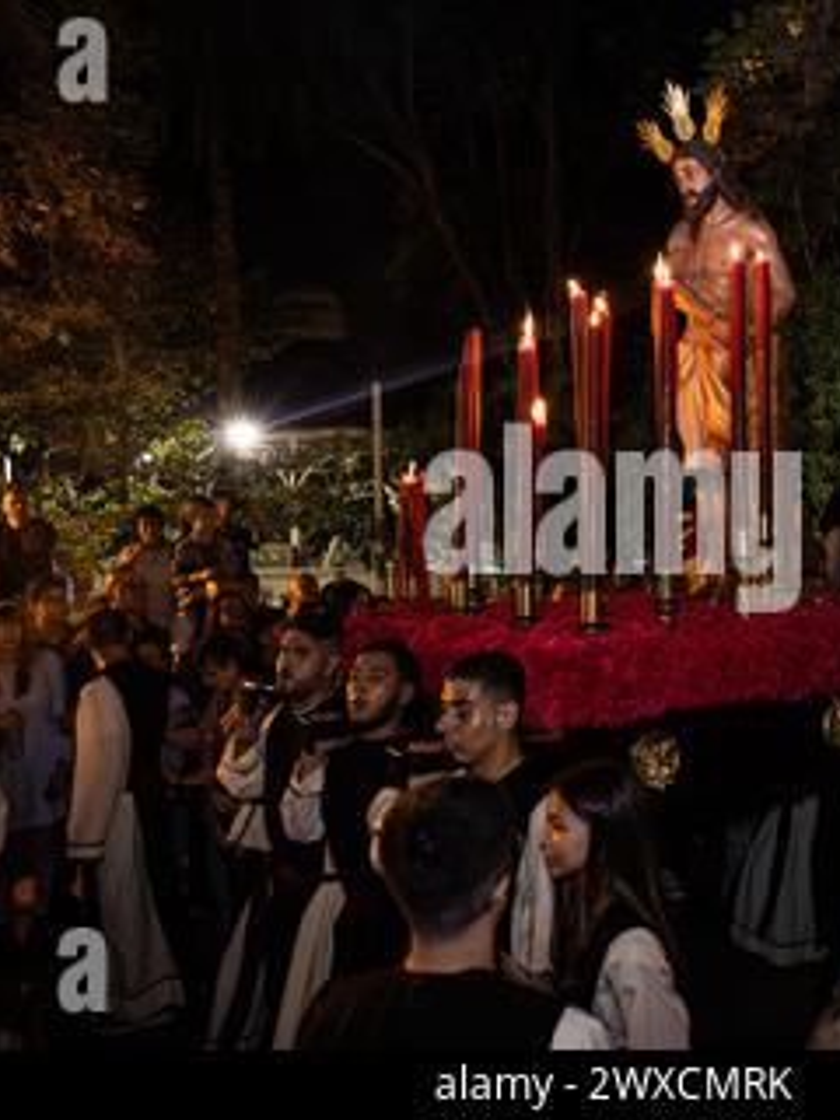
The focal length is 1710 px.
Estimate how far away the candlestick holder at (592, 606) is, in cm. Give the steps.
Edges: (592, 575), (592, 632)
True size ≈ 16.3 cm
Size in the image = 632 - 575 = 57 px
Depth = focal length * true size / size in the image = 1710 * 16.3 / 57 = 489.0 cm
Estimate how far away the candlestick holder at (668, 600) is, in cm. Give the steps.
Edges: (667, 573), (667, 622)
True size ≈ 14.9 cm
Size in the image = 622 - 573 = 49 px
Depth = focal length * true size / size in the image = 1710 * 14.9 / 49 = 520.0 cm
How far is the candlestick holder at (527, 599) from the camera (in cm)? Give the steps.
Edges: (525, 574), (527, 625)
True size ≈ 15.2 cm
Size in the image = sqrt((527 - 525)^2 + (625 - 574)^2) = 51 px
Depth = focal length * true size / size in the image = 1710 * 15.2 / 51 = 509.6 cm
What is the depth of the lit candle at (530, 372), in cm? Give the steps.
Edges: (528, 310), (528, 422)
True size ≈ 32.6 cm
Size in the image = 422 - 310 = 112 px
Depth = focal length * true size / size in the image = 1710 * 32.6 / 112 = 497.7 cm
